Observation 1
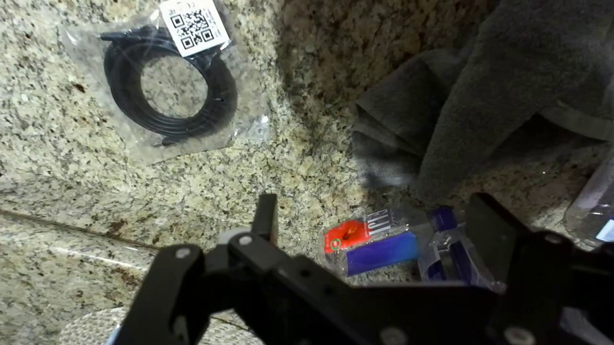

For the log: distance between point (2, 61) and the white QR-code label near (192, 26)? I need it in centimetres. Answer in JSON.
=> {"estimate_cm": 24.2}
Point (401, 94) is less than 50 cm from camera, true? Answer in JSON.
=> {"estimate": true}
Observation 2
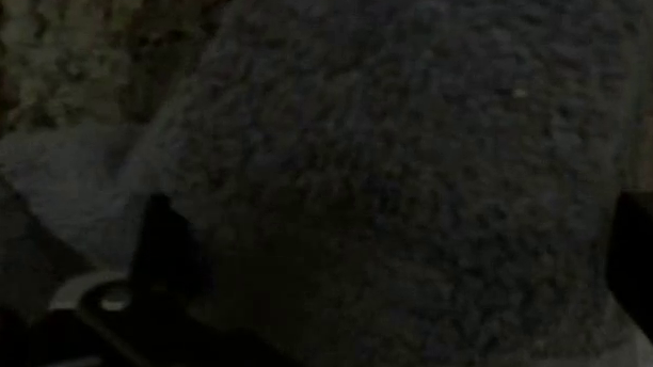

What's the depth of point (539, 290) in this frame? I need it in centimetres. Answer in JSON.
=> {"estimate_cm": 14.1}
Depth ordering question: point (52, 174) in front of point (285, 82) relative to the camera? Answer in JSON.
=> {"estimate": false}
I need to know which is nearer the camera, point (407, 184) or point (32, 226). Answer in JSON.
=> {"estimate": "point (407, 184)"}
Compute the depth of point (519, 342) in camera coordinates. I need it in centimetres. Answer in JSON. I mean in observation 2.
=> {"estimate_cm": 14.6}
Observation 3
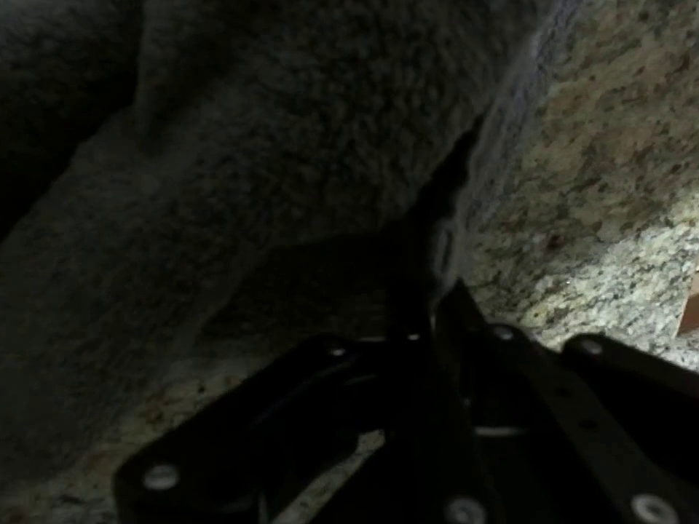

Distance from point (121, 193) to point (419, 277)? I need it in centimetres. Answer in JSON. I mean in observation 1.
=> {"estimate_cm": 46.1}
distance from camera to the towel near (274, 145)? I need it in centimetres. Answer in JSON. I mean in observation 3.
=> {"estimate_cm": 11.4}
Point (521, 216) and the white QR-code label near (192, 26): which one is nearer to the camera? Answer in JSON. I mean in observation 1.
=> {"estimate": "white QR-code label near (192, 26)"}
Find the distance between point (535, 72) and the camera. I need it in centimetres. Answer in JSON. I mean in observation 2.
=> {"estimate_cm": 13.1}
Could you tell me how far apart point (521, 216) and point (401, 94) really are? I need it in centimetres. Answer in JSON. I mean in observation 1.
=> {"estimate_cm": 27.0}
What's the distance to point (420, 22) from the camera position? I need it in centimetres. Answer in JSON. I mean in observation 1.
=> {"estimate_cm": 34.3}
